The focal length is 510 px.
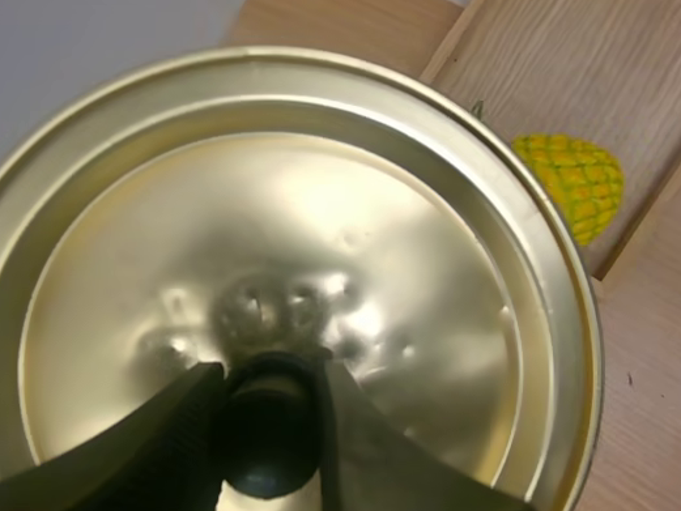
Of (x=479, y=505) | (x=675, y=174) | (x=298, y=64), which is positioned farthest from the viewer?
(x=675, y=174)

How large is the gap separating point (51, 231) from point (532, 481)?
0.145 meters

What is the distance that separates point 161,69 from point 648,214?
10.49 inches

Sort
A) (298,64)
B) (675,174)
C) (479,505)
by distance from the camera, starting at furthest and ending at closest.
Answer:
(675,174)
(298,64)
(479,505)

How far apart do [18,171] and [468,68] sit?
0.274 meters

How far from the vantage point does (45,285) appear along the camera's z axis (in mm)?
136

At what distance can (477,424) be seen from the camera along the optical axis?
14.2cm

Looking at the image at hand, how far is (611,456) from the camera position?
11.52 inches

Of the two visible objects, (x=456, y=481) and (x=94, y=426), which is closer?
(x=456, y=481)

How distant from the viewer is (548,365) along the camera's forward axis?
5.31 inches

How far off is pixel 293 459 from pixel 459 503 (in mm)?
58

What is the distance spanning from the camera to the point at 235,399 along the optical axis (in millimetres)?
112

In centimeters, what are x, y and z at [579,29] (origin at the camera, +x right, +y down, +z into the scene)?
(14.7, -13.9, 31.6)

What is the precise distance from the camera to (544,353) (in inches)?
5.32

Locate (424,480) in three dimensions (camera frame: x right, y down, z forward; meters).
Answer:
(0.011, 0.030, 0.067)

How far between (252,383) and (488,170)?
0.078 meters

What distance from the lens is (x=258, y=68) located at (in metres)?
0.126

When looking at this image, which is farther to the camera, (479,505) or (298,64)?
(298,64)

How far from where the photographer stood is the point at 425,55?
13.38 inches

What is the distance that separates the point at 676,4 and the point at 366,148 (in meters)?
0.287

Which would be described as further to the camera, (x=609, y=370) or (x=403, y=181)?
(x=609, y=370)

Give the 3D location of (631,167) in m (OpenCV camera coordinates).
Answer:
(0.171, -0.052, 0.301)

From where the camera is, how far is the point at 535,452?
0.136m
